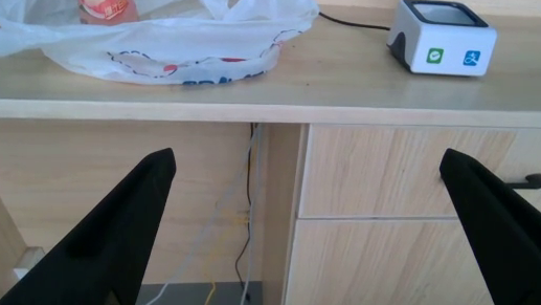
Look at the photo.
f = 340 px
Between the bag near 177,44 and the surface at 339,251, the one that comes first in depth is the bag near 177,44.
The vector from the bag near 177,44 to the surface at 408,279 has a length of forty-four centimetres.
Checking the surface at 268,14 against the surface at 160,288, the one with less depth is the surface at 268,14.
